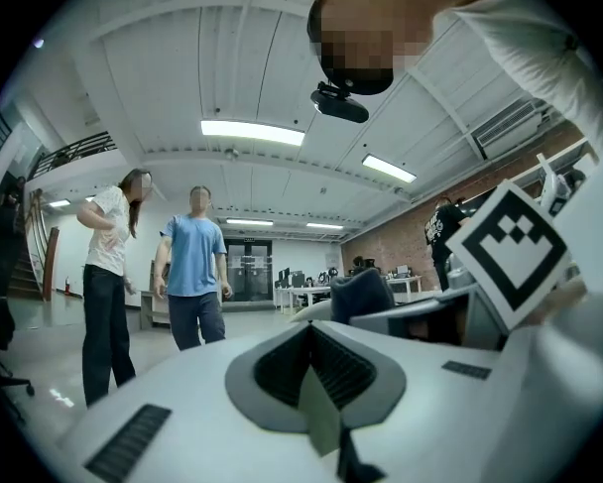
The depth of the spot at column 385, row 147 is 2.09 meters.
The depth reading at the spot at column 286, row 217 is 4.41 meters.
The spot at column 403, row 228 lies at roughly 3.67 meters from the camera.
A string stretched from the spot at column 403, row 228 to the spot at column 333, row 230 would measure 2.36 meters.
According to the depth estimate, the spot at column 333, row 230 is 5.36 meters from the camera.
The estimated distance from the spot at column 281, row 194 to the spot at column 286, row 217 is 1.05 meters.
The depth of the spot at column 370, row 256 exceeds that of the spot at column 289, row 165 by 2.47 meters.
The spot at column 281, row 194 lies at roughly 3.44 meters from the camera.
